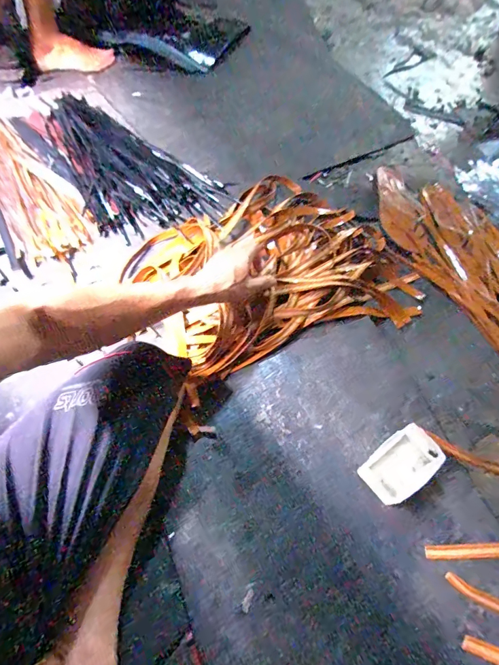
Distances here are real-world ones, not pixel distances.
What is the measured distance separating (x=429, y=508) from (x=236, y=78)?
1.253 m

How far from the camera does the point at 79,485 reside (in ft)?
1.573

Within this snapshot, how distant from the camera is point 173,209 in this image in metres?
0.773

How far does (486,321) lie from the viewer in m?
0.738

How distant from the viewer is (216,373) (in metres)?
0.616

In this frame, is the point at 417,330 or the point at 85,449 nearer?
the point at 85,449

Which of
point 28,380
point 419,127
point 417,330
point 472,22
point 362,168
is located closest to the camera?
point 28,380

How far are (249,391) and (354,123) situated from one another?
34.00 inches

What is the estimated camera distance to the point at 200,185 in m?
0.815

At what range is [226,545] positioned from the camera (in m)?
0.511

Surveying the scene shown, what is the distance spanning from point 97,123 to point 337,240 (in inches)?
26.80

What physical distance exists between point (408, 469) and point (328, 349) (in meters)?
0.218

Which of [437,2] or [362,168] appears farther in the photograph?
[437,2]

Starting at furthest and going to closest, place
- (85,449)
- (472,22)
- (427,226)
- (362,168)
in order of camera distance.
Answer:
(472,22)
(362,168)
(427,226)
(85,449)

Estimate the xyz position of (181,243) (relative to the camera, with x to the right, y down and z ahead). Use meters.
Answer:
(-0.131, -0.171, 0.728)

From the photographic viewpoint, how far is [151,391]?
0.526 m

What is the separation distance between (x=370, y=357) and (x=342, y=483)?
0.212 m

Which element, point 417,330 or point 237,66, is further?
point 237,66

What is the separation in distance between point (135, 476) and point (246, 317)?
0.959 ft

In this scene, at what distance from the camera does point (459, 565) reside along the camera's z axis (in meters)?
0.499

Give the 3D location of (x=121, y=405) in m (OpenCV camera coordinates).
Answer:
(-0.170, 0.097, 0.504)

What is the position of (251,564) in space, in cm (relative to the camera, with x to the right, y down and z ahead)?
(0.3, 30.8, 50.4)

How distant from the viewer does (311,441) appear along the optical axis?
57.3cm
